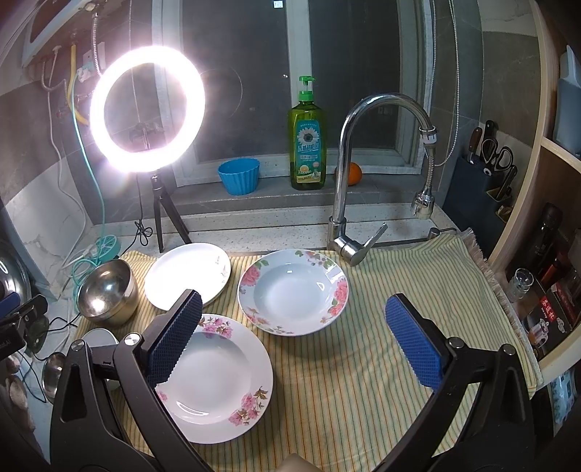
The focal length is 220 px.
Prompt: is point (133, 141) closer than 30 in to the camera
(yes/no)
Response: yes

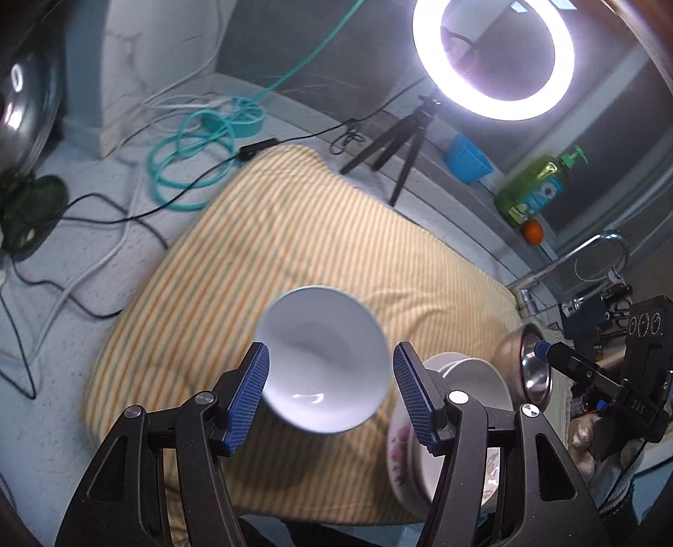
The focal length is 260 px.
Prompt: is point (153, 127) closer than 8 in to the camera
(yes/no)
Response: no

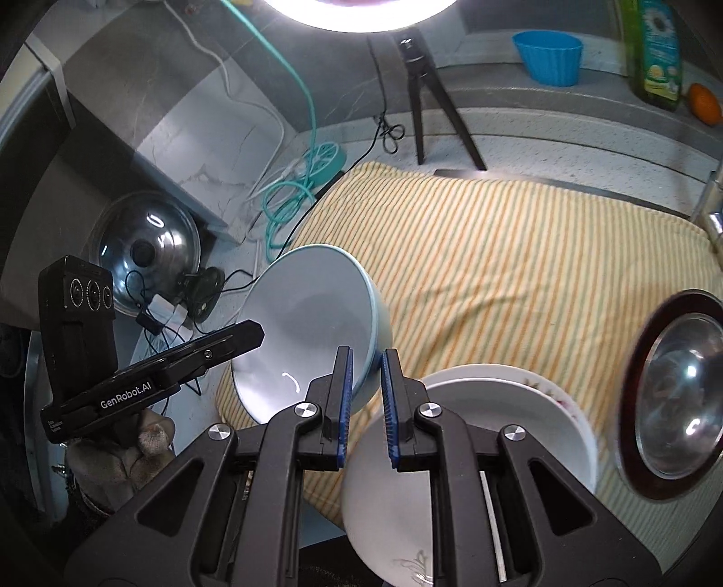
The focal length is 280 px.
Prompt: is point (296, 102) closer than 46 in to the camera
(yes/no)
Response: yes

